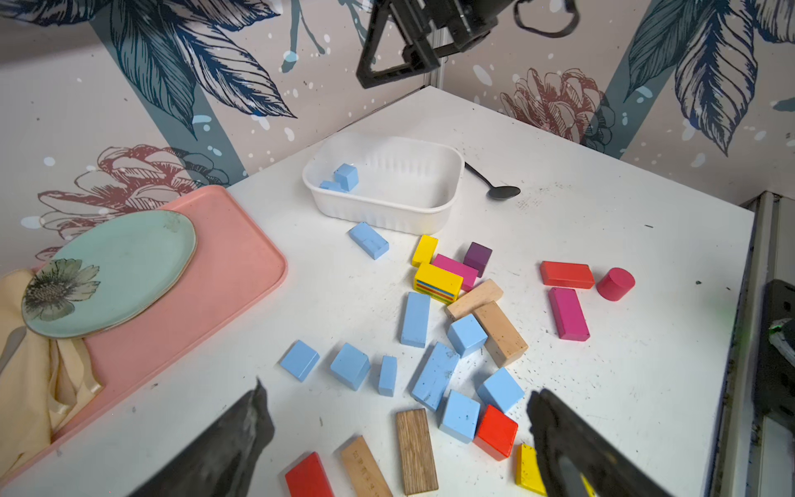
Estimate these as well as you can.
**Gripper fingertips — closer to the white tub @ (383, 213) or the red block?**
Pretty sure it's the red block.

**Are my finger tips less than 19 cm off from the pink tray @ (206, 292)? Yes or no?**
No.

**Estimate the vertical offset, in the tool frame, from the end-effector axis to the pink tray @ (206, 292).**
It's 13.7 cm down.

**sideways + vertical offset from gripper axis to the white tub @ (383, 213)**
Go 1.8 cm left and 6.5 cm down.

